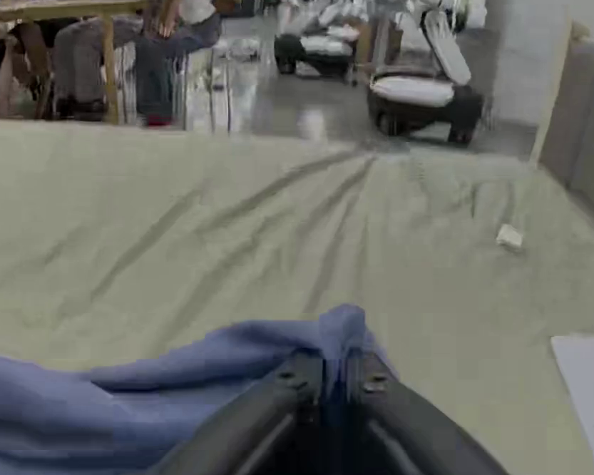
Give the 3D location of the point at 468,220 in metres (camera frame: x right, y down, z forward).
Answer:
(0.302, -0.026, 0.676)

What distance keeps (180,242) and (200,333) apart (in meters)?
0.174

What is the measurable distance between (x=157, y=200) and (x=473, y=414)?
1.832 ft

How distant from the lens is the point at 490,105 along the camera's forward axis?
2636 mm

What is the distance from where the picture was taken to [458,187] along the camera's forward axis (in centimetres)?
78.3

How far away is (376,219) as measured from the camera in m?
0.666

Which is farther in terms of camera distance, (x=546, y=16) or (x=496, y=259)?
(x=546, y=16)

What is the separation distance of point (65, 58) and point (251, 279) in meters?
2.339

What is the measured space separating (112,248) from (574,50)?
1.041 meters

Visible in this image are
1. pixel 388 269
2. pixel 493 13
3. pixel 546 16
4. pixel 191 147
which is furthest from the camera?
pixel 493 13

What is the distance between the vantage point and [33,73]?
7.136 feet

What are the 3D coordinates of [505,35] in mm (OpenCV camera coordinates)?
(1457, -1391, 2333)

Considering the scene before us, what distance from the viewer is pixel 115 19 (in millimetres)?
2046

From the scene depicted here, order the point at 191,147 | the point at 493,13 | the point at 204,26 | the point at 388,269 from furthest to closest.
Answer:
1. the point at 493,13
2. the point at 204,26
3. the point at 191,147
4. the point at 388,269

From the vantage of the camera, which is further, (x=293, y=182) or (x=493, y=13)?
(x=493, y=13)

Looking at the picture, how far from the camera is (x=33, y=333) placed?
40.4cm

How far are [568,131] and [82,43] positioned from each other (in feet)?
8.070

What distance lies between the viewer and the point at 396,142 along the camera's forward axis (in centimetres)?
228.6

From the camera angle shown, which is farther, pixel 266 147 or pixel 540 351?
pixel 266 147

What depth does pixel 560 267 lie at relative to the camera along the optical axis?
0.564m

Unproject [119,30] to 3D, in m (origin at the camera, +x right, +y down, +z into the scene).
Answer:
(-1.088, -1.175, 2.052)

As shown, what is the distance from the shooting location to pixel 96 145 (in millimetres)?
821

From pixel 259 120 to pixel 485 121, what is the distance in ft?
5.395
